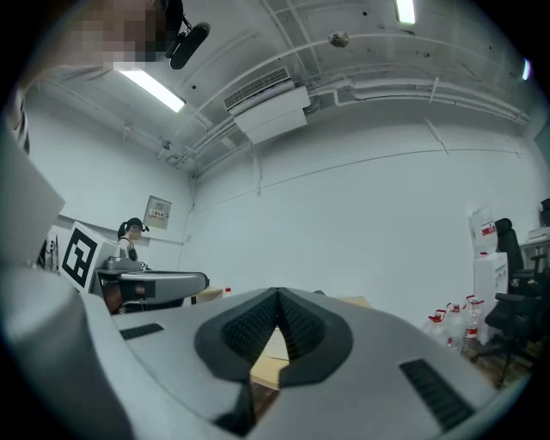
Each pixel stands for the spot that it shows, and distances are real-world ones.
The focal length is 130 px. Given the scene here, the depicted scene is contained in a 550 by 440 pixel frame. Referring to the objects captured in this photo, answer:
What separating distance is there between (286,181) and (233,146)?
143.9 centimetres

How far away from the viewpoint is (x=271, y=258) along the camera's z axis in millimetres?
1532

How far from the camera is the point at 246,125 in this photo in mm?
1549

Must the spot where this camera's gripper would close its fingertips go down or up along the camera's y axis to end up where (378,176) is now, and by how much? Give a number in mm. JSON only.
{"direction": "up", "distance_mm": 560}

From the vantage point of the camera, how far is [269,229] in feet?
5.380

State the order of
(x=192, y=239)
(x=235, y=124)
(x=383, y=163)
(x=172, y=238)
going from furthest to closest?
(x=192, y=239) → (x=172, y=238) → (x=235, y=124) → (x=383, y=163)

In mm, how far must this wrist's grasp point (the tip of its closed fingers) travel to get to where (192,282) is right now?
104

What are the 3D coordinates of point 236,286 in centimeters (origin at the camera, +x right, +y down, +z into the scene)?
(-57.1, 89.8, 165.8)

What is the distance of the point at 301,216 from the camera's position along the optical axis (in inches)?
58.83

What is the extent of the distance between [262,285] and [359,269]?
1109 millimetres

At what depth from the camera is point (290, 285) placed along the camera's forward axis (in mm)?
1356

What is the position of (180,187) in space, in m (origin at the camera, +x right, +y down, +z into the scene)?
(-2.085, -0.740, 2.375)

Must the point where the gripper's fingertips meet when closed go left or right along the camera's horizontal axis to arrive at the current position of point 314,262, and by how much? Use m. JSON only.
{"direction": "right", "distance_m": 0.390}

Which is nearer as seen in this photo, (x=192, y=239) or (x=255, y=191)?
(x=255, y=191)

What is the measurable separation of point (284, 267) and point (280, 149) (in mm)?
1717

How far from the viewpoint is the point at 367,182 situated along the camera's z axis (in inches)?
48.73

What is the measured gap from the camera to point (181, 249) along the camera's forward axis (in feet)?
7.376

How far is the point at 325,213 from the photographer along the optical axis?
1.380 meters

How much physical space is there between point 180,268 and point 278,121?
9.997ft

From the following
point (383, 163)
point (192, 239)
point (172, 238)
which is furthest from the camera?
point (192, 239)

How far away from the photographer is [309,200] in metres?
1.489

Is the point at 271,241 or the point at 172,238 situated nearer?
the point at 271,241

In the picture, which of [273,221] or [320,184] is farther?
[273,221]

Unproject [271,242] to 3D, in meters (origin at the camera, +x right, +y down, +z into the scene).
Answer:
(-0.071, 0.254, 1.580)

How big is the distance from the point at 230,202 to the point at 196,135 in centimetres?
146.5

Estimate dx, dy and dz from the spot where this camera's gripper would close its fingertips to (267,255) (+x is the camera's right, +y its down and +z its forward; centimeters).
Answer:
(-11.7, 36.0, 145.7)

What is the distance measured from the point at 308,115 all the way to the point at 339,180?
3.903ft
